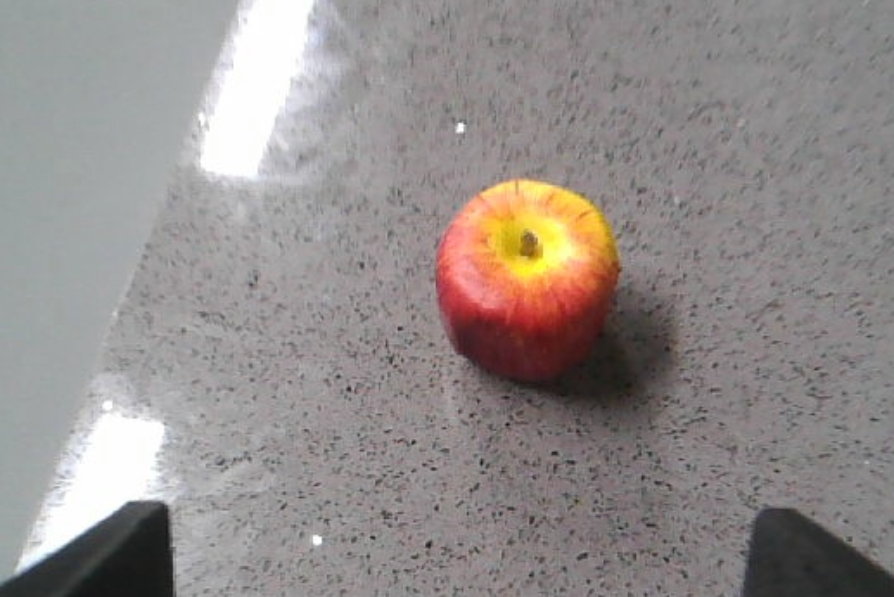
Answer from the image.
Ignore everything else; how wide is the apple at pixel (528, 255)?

About 6.5 cm

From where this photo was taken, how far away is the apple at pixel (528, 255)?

About 30.4 cm

